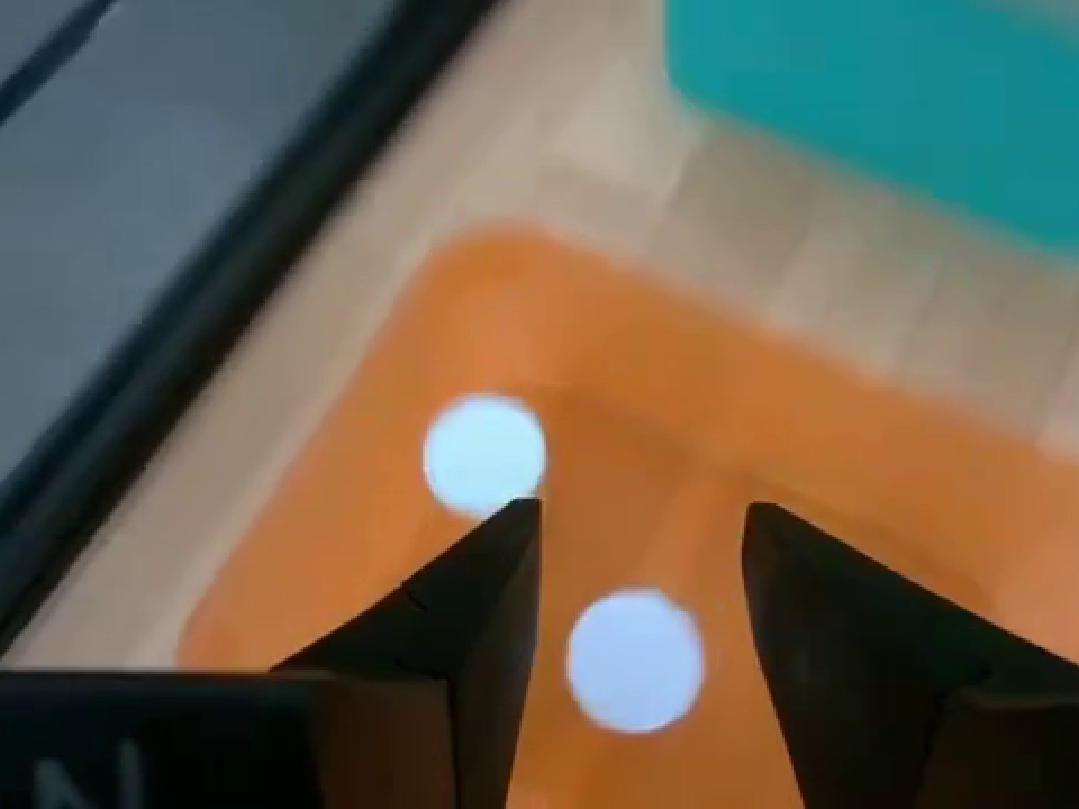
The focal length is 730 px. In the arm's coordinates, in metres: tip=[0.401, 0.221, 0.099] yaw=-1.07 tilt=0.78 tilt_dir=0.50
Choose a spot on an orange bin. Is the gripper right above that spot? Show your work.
Orange bin: pixel (934, 506)
Going straight down, the gripper lands at: (632, 584)
Gap right in the image ≈ 0.094 m
Gap up in the image ≈ 0.035 m
Image right, in the arm's axes = (cos(yaw), sin(yaw)) = (cos(-1.07), sin(-1.07)) = (0.480, -0.877)
Image up, in the arm's axes = (-sin(yaw), cos(yaw)) = (0.877, 0.480)
Move = gap right × image right + gap up × image up = 0.094 × (0.480, -0.877) + 0.035 × (0.877, 0.480) = (0.076, -0.066) m
Goal = tip + move = (0.401, 0.221) + (0.076, -0.066) = (0.477, 0.155) m
Length of the move = √(0.076² + (-0.066)²) = 0.101 m
Lined up (within 0.02 m)? 0.101 ≥ 0.02, so no
